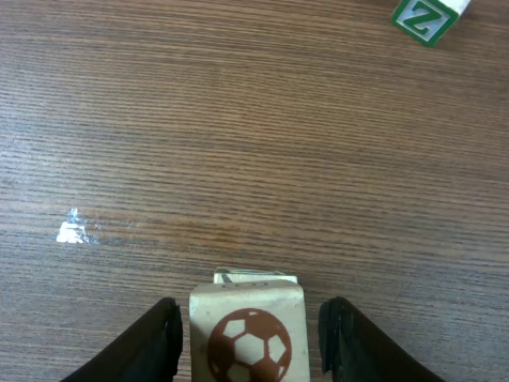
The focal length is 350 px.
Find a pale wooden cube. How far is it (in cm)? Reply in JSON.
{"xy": [247, 315], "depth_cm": 9.2}
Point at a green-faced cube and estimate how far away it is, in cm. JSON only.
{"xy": [425, 17], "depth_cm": 19.2}
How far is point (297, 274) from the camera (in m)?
0.183
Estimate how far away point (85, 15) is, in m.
0.200
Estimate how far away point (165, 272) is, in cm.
17.9
